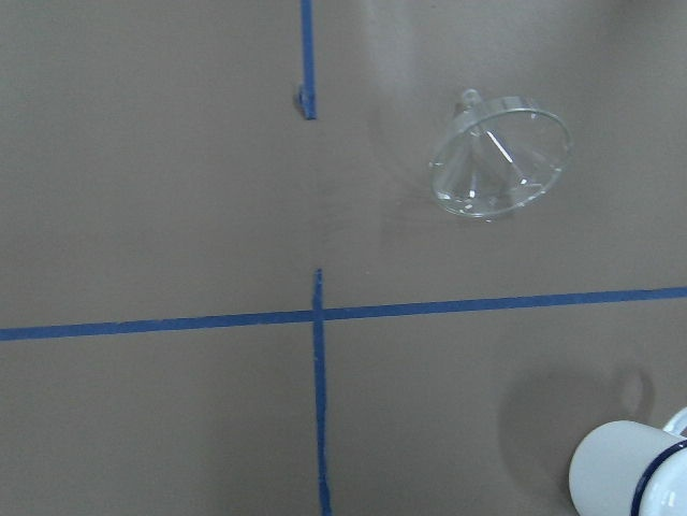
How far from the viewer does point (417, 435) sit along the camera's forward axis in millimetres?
411

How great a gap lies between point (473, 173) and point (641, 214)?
6.20 inches

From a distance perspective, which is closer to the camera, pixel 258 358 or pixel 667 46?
pixel 258 358

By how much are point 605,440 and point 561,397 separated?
0.046 m

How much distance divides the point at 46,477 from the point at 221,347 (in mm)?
166

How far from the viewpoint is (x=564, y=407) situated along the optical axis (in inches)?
16.69

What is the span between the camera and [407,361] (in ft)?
1.367

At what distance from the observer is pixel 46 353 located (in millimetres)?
397

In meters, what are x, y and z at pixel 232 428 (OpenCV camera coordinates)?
(-0.089, 0.134, 0.400)

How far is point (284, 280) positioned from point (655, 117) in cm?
37.0

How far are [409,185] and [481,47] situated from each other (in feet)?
0.480

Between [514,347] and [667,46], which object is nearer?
[514,347]

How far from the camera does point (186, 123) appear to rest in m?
0.422

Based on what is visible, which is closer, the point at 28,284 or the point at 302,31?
the point at 28,284

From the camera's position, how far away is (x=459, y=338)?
1.386 feet

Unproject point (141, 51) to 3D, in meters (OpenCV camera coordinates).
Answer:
(-0.172, -0.178, 0.422)

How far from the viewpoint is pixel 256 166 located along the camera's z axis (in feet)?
1.392

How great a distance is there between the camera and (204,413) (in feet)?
1.311

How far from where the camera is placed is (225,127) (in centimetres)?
42.6

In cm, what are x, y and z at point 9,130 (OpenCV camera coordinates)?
(-27.7, -10.8, 41.0)

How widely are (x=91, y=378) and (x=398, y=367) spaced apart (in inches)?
9.71
